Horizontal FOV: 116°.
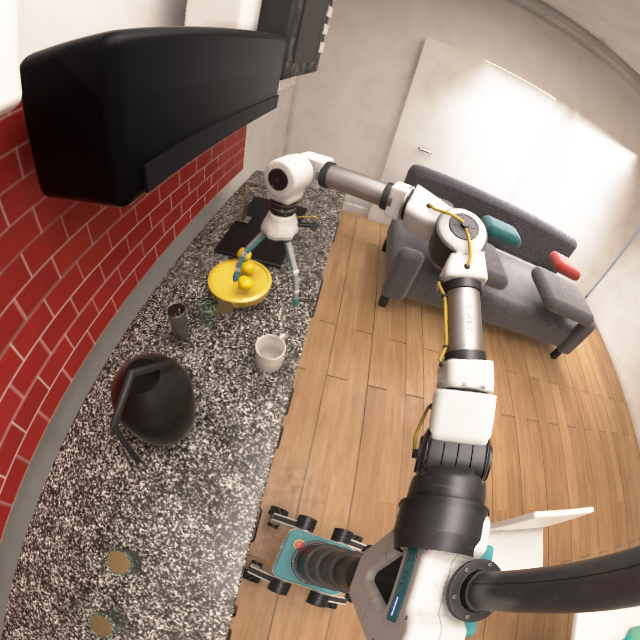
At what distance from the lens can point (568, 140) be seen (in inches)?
88.05

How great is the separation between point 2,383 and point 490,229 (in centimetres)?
285.0

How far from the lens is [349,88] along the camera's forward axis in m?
2.500

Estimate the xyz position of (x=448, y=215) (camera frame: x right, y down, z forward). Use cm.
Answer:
(22.8, -18.6, 50.9)

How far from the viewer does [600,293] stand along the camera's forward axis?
3291mm

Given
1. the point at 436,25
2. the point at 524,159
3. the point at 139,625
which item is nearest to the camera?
the point at 139,625

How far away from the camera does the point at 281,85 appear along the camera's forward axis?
49.33 inches

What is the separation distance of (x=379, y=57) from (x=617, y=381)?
177.82 inches

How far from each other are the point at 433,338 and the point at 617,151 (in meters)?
3.213

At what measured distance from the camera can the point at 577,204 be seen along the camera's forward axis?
2.707 m

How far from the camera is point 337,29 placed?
6.736 feet

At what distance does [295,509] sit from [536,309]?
7.988 feet

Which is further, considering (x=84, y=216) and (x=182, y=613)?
(x=84, y=216)

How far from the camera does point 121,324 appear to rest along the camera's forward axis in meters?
1.196

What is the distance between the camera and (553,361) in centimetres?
258.8

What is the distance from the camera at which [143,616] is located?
0.425 metres

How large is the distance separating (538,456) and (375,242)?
2527mm

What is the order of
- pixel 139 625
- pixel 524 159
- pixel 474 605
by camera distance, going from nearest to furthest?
pixel 474 605
pixel 139 625
pixel 524 159

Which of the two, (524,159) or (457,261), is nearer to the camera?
(457,261)

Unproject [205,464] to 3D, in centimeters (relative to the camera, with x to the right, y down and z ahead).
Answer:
(-30.0, 37.8, 73.1)

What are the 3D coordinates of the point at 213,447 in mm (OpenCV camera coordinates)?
(-285, 341, 766)

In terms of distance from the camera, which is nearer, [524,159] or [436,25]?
[436,25]

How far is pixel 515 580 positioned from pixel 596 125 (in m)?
4.028
